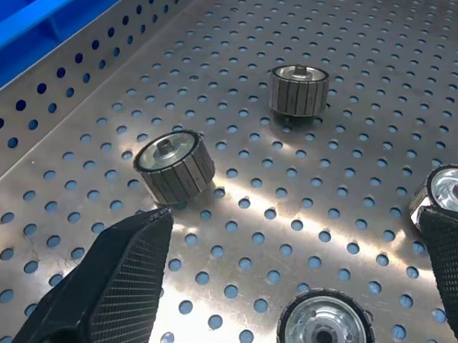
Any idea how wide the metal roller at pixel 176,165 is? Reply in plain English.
Roughly 0.041 m.
